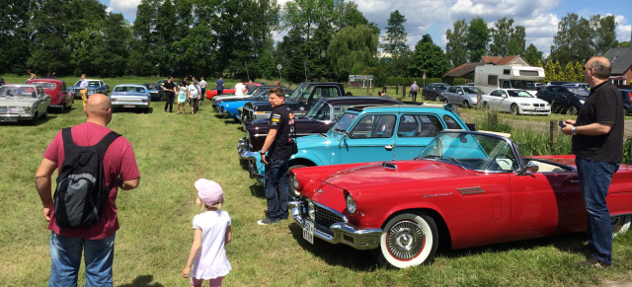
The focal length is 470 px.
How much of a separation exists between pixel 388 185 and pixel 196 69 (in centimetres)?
7459

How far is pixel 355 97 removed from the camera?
11.0 meters

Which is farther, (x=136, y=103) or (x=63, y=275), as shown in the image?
(x=136, y=103)

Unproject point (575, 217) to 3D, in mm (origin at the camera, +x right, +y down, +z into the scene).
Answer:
(2899, 828, 5301)

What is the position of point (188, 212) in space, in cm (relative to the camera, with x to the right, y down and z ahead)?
(-204, 110, 756)

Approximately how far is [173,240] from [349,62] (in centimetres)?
6394

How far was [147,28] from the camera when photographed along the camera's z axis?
77.2 m

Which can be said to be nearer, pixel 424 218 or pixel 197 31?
pixel 424 218

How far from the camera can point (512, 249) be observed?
545cm

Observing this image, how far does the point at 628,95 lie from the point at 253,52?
2425 inches

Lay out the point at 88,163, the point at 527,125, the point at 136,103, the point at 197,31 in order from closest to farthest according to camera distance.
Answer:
the point at 88,163 < the point at 527,125 < the point at 136,103 < the point at 197,31

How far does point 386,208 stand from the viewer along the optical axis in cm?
460

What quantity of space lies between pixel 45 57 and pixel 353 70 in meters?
46.5

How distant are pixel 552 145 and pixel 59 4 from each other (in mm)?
85228

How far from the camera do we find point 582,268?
4676 millimetres

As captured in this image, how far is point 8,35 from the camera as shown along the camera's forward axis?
76.2 meters

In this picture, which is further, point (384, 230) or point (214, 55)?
point (214, 55)

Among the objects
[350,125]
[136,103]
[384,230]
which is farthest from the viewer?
[136,103]

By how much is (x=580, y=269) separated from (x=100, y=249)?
4.38 metres

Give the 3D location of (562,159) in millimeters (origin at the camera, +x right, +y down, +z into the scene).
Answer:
(3330, 214, 6406)

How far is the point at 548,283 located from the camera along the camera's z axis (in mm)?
4480

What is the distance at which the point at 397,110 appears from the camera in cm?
790

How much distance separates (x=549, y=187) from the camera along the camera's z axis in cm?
515
